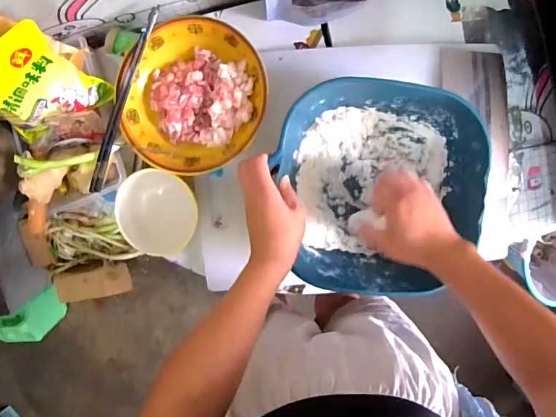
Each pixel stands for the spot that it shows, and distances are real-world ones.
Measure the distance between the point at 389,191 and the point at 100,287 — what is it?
0.950 m

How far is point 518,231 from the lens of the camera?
0.614 meters

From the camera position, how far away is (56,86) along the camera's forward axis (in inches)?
17.15

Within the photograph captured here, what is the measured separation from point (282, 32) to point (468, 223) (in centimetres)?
35.1

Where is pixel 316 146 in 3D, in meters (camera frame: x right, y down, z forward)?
(0.049, -0.080, 0.570)

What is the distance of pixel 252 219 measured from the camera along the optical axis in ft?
1.589

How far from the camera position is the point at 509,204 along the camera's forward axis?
0.611m

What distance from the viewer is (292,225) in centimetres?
47.4

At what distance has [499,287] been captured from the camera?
1.236ft

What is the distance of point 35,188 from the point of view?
49.6cm

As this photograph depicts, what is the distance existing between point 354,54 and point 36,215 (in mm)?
467

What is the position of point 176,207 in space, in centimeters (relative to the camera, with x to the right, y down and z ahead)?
(-13.9, 0.0, 60.5)

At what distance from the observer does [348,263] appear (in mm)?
571

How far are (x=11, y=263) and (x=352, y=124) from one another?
938 millimetres

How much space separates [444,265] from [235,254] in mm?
290

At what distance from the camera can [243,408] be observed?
42.0 cm

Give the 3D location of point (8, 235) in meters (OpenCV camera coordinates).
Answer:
(-0.682, 0.078, 0.980)

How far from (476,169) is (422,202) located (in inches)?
3.87
